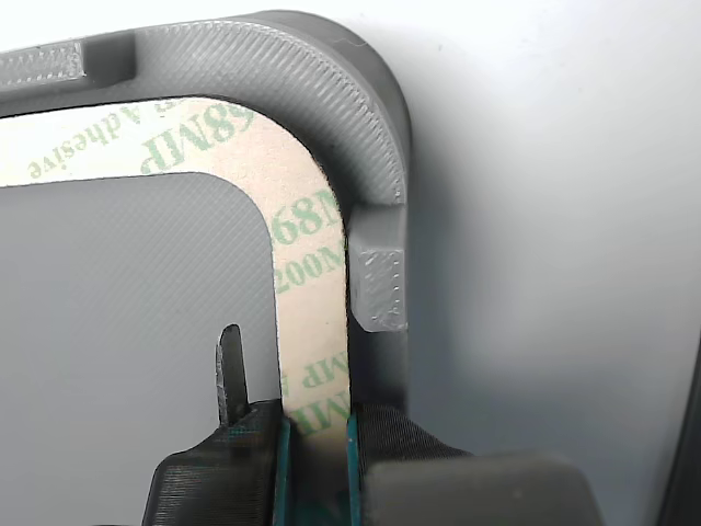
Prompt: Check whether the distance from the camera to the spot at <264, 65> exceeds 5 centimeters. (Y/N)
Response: Y.

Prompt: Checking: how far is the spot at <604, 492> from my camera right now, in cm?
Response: 20.0 centimeters.

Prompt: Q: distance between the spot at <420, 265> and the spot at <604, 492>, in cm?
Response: 8.9 centimeters.

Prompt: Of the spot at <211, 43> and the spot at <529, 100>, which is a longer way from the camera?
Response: The spot at <529, 100>.

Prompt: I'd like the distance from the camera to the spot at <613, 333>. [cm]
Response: 18.1 centimeters.

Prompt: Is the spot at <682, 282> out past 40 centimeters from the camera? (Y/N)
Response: N.

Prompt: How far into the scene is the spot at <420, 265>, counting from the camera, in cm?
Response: 17.7 centimeters.

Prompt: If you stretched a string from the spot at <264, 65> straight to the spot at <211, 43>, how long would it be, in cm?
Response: 0.9 centimeters.

